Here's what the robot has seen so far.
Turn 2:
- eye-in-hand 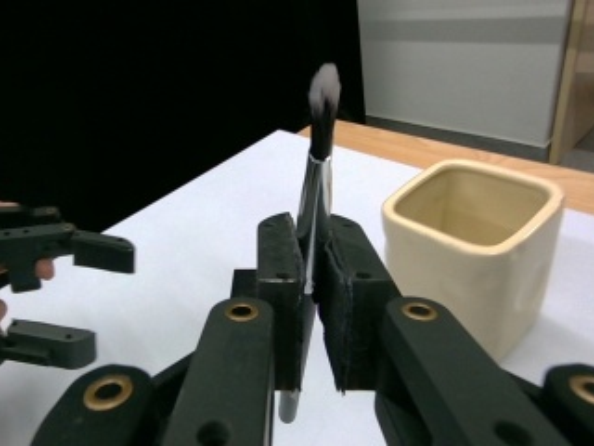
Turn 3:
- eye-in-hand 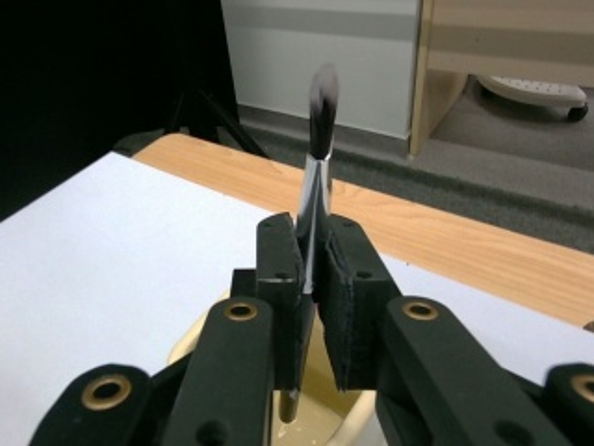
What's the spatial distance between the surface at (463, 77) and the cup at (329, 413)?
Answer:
177.4 cm
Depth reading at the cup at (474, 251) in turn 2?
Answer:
21.0 cm
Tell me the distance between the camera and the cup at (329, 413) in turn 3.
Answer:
24.8 cm
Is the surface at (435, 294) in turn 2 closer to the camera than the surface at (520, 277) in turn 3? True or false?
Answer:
True
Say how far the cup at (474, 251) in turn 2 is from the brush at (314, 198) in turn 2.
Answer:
14.5 cm
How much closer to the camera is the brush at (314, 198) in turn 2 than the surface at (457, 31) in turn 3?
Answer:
107.7 cm
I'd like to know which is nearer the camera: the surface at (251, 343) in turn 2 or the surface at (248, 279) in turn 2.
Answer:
The surface at (251, 343) in turn 2
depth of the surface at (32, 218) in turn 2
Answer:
24.4 cm
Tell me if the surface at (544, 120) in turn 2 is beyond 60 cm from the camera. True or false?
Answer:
True
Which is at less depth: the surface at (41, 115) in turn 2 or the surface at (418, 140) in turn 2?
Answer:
The surface at (418, 140) in turn 2
